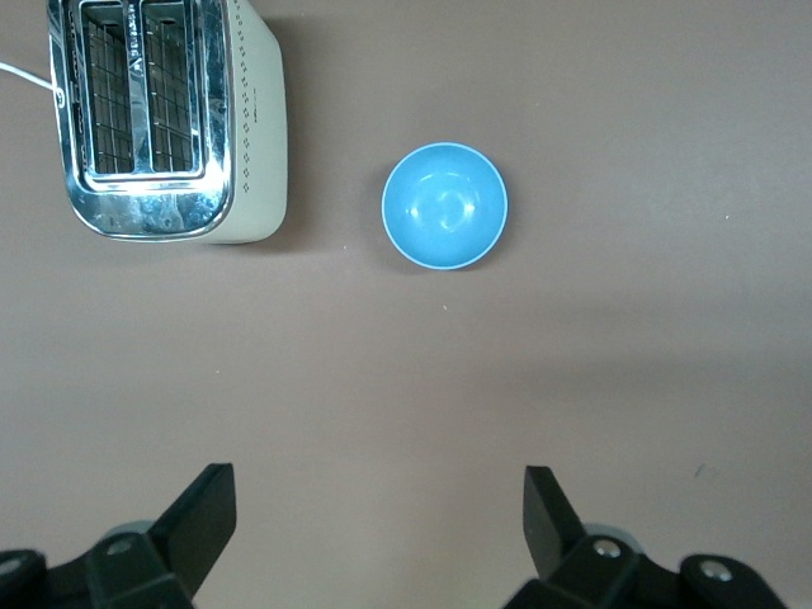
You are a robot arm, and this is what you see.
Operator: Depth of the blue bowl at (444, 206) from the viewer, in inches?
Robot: It's roughly 22.1 inches from the lens.
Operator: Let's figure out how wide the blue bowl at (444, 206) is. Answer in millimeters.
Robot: About 138 millimeters across.
